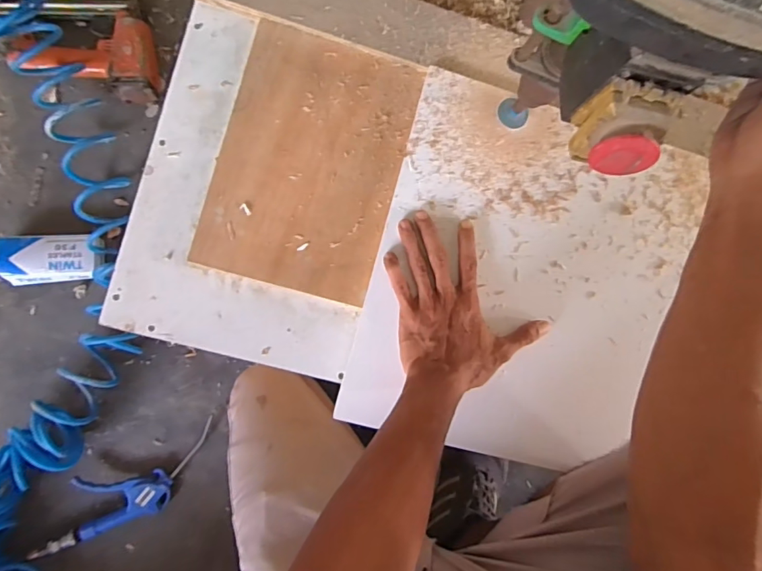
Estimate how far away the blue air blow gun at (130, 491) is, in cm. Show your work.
Opposite edges: (26, 559), (214, 415)
Real size ~ 34.6 cm
Size in pixels = sqrt((214 - 26)**2 + (559 - 415)**2) = 237 px
Focal length ~ 480 px
Distance = focal length * real size / size in pixels = 480 * 34.6 / 237 = 70.1 cm
